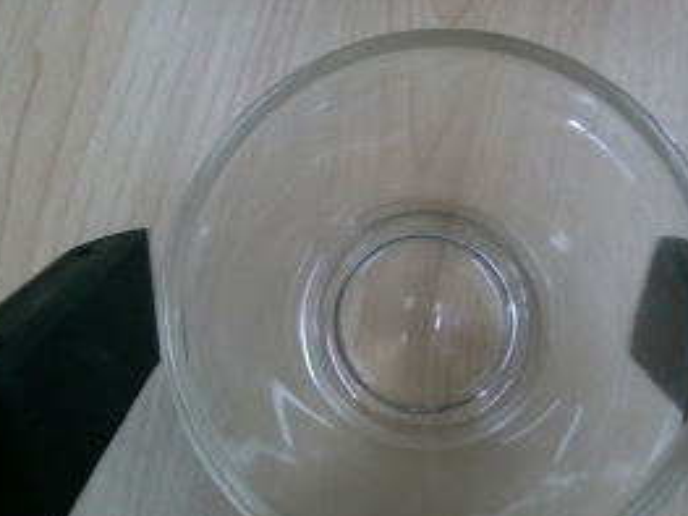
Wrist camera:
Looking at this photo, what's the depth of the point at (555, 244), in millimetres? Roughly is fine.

~145 millimetres

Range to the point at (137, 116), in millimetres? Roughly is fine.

~176 millimetres

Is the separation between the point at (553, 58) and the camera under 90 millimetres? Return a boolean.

false

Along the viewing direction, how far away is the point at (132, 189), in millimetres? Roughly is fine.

~172 millimetres

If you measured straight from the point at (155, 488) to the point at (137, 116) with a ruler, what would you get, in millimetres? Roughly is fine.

~110 millimetres

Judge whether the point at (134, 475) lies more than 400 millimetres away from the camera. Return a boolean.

false

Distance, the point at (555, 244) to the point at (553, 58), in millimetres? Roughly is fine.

~55 millimetres

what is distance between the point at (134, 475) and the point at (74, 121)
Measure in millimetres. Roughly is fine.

~109 millimetres

